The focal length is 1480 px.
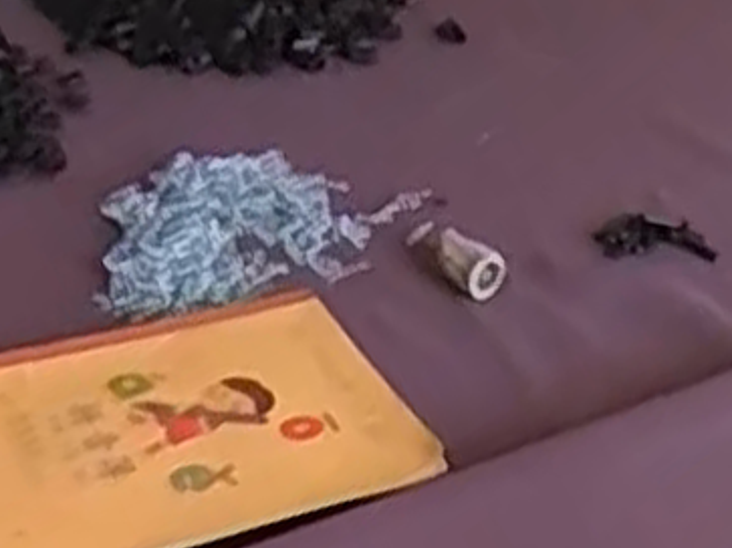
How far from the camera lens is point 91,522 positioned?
58.8 cm

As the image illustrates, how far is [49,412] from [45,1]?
499 mm

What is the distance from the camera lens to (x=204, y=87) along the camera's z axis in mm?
967

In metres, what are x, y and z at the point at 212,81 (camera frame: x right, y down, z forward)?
(-0.101, -0.126, 0.974)

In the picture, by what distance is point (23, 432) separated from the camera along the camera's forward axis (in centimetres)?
62.7

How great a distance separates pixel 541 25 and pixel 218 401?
0.54 metres

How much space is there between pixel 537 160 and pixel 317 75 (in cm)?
17.2

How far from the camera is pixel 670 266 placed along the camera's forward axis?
2.668 ft

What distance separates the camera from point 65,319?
734 millimetres

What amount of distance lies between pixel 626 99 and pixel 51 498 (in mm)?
568

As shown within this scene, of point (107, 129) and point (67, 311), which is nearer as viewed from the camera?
point (67, 311)

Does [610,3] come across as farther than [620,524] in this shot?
Yes

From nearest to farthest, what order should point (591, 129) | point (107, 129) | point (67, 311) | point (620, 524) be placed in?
point (620, 524), point (67, 311), point (107, 129), point (591, 129)

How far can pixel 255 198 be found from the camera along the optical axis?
0.83 meters

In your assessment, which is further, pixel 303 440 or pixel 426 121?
pixel 426 121

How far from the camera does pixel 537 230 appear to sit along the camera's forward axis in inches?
34.00

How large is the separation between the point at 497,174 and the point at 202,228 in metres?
0.22

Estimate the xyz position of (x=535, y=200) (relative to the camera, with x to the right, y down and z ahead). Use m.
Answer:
(0.102, -0.044, 0.899)

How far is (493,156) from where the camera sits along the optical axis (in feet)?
3.09

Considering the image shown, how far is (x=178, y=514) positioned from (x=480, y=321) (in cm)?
22.8

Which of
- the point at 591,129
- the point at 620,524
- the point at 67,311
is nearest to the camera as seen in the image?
the point at 620,524

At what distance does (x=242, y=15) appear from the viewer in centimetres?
102.7

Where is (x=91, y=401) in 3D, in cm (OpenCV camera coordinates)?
(-12.0, 5.6, 64.6)
